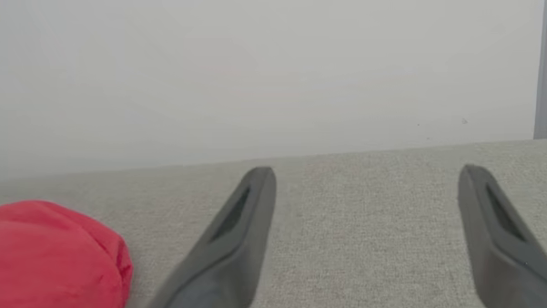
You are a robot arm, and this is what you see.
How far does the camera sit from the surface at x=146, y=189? The depth is 48.2 cm.
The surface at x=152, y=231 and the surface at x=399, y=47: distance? I'd say 37.6 cm.
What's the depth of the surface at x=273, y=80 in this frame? 63.1 cm, roughly.
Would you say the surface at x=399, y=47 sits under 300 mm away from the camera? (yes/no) No
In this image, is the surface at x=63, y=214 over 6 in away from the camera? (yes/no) Yes
